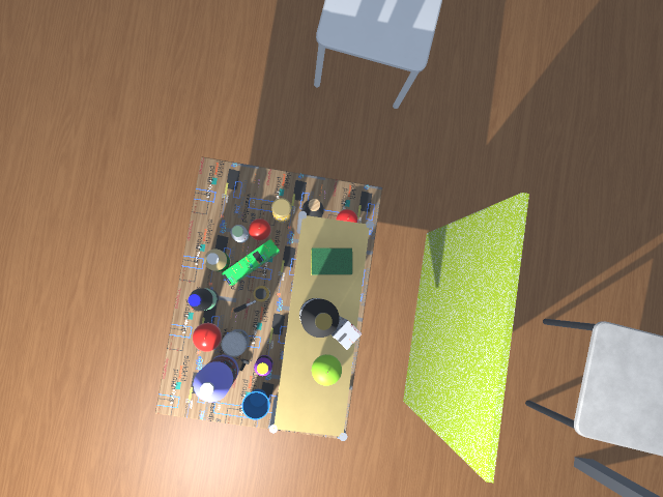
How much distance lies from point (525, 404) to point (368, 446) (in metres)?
0.744

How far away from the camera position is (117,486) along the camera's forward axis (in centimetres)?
234.3

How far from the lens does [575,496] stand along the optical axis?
2485 millimetres

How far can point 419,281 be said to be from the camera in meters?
2.509

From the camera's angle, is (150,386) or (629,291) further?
(629,291)

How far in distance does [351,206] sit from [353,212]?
5.3cm

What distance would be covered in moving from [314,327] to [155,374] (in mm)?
1587

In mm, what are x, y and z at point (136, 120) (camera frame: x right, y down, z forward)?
(-879, -576, 2470)

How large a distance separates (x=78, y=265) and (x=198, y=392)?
137.0cm

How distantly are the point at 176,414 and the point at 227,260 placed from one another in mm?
464

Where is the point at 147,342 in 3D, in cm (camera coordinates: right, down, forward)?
(-80.4, 41.0, 239.8)

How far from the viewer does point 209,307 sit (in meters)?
1.461

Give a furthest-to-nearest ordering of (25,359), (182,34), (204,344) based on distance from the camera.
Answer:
1. (182,34)
2. (25,359)
3. (204,344)

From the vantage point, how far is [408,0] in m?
2.125

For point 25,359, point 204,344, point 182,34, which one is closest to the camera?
point 204,344

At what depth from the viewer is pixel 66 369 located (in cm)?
236.4

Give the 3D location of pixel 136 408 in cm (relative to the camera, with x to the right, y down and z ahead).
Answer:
(-84.4, 69.2, 237.3)

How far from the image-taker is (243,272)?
150.8 cm

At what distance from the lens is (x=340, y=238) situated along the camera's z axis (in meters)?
1.285

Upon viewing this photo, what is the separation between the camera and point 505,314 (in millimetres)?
1470

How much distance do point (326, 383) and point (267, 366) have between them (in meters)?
0.325

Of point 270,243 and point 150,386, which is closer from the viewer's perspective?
point 270,243
